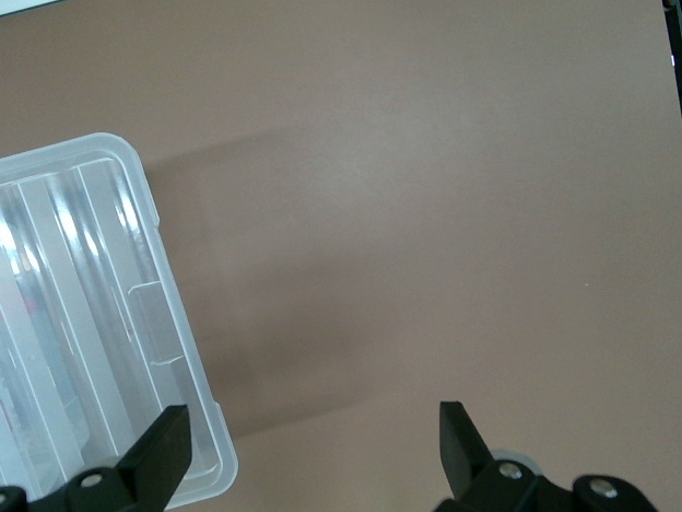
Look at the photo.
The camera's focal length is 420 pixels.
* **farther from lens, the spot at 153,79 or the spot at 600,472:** The spot at 600,472.
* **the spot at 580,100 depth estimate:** 60.2 centimeters.
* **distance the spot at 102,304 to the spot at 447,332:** 49.8 centimeters.
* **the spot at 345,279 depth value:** 62.0 centimeters.
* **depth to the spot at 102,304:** 58.9 centimeters.
